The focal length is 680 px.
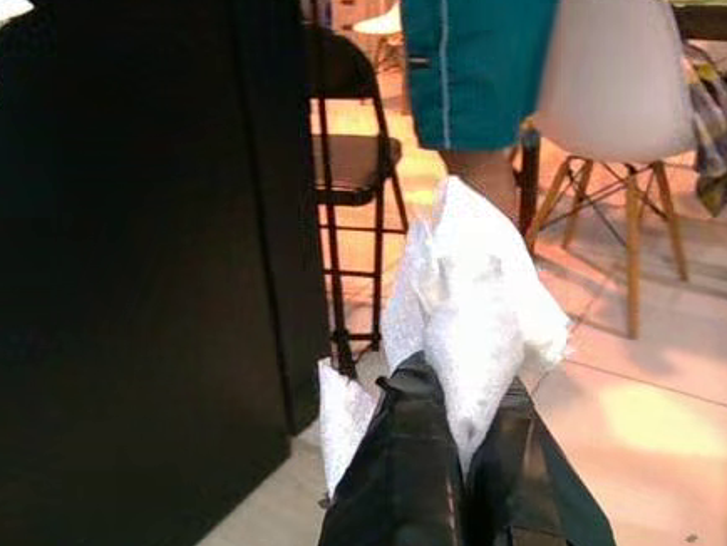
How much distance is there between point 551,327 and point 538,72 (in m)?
1.115

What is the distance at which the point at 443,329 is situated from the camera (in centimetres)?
8.8

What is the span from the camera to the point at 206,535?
1.099 m

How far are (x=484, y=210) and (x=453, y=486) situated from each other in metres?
0.051

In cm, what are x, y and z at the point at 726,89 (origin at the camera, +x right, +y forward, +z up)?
(75.8, 140.5, 38.3)

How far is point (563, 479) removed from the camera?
7.2cm

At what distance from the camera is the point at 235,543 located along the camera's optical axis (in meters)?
1.087

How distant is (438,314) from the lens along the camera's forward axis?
0.090m

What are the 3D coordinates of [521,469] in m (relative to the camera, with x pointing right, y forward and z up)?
(0.017, 0.071, -0.021)

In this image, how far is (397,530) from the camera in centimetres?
6.4

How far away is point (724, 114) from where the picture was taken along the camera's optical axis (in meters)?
1.392

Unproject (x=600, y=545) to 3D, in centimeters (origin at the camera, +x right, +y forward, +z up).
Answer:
(2.4, 6.7, -2.8)

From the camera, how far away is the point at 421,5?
3.403 feet

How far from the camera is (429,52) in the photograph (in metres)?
1.059

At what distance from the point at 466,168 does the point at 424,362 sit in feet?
3.663
